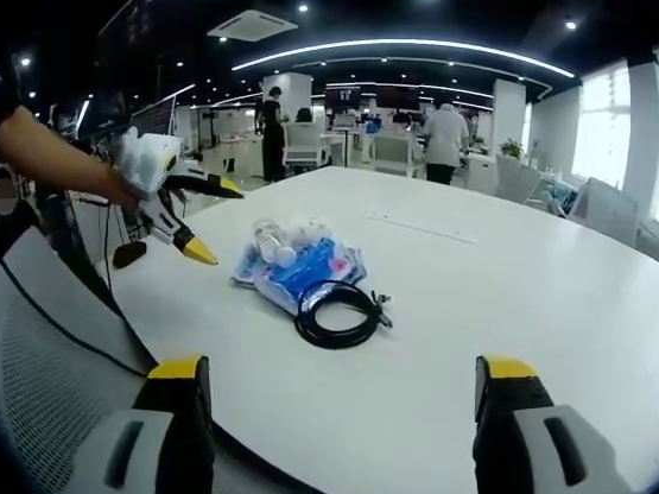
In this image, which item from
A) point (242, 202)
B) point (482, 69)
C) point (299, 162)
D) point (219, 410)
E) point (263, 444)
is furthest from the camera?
point (482, 69)

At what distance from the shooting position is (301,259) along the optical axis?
0.38 metres

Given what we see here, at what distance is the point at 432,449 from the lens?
0.529 feet

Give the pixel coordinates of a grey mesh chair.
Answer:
[39, 363]

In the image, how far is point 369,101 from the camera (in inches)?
194.33

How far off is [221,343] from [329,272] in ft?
0.62

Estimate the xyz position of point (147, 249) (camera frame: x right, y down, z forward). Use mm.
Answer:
(-441, 5, 492)

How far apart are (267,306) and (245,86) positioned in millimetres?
6699

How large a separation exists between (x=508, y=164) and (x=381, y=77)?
4716 mm

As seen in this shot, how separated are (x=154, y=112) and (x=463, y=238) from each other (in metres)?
1.05

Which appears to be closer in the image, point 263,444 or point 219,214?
point 263,444

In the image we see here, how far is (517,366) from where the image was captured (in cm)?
7.6

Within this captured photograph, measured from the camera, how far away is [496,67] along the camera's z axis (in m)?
3.22

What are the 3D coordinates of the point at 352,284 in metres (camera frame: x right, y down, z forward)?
(0.033, 0.055, 0.364)

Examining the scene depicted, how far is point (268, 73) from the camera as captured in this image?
510.9 cm

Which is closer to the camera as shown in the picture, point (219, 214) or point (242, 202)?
point (219, 214)

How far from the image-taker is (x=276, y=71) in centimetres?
512.9

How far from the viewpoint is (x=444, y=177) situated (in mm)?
2603
